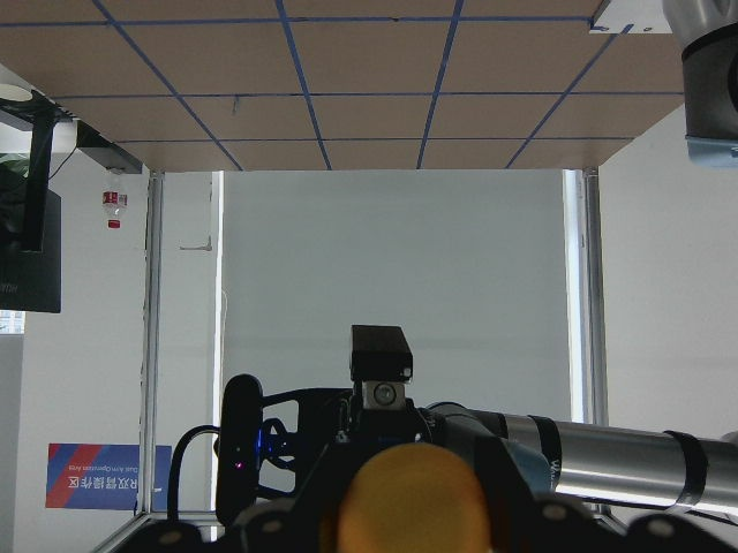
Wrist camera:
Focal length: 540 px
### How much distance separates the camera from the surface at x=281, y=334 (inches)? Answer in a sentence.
The camera is separated from the surface at x=281, y=334 by 101.3 inches.

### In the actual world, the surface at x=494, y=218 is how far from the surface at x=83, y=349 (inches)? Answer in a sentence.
The direct distance between the surface at x=494, y=218 and the surface at x=83, y=349 works out to 81.2 inches.

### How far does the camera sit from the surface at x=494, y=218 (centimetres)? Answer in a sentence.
The distance between the lens and the surface at x=494, y=218 is 261.0 centimetres.

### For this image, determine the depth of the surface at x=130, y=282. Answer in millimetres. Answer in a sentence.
Relative to the camera, the surface at x=130, y=282 sits at a depth of 2578 millimetres.

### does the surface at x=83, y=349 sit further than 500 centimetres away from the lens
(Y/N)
N

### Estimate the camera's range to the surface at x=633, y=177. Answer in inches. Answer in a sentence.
The surface at x=633, y=177 has a depth from the camera of 100.3 inches.

